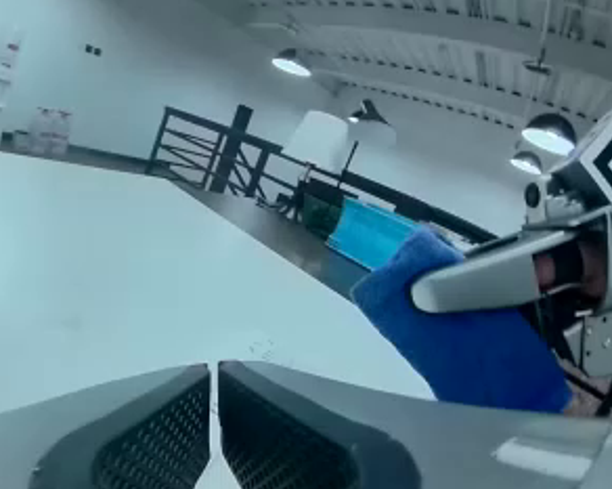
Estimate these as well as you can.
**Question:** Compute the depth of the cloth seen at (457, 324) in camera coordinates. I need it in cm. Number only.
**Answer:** 20.2

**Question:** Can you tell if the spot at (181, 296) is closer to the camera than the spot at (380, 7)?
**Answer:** yes

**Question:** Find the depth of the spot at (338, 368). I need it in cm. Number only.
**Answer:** 36.8

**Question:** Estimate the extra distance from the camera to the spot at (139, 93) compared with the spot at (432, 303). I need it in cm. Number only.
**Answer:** 297.8

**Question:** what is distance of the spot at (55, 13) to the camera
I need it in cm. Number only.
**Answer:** 196.2

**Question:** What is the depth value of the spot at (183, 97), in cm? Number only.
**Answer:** 367.3

